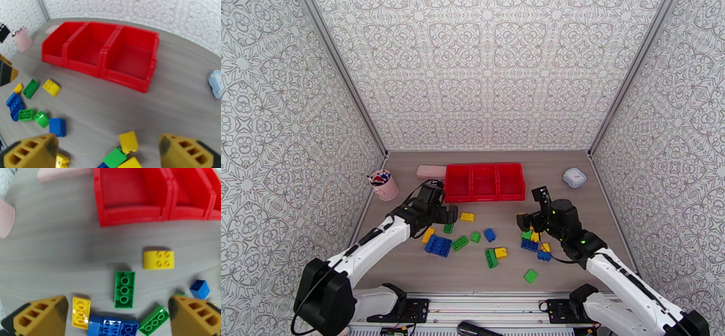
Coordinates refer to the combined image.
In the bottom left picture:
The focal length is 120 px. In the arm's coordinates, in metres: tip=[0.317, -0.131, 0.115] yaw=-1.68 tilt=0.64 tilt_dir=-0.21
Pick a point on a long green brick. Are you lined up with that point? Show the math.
Long green brick: at (125, 289)
Where the gripper would land if lowered vertically: (111, 285)
Gap right in the picture: about 0.022 m
Gap up in the picture: about -0.004 m
Picture right, in the arm's axes = (cos(yaw), sin(yaw)) = (cos(-1.68), sin(-1.68)) = (-0.109, -0.994)
Picture up, in the arm's axes = (-sin(yaw), cos(yaw)) = (0.994, -0.109)
Move = gap right * picture right + gap up * picture up = 0.022 * (-0.109, -0.994) + (-0.004) * (0.994, -0.109) = (-0.006, -0.021) m
Goal = tip + move = (0.317, -0.131) + (-0.006, -0.021) = (0.311, -0.152) m
Length of the move = sqrt((-0.006)^2 + (-0.021)^2) = 0.022 m
Lined up (within 0.02 m)? 0.022 >= 0.02, so no
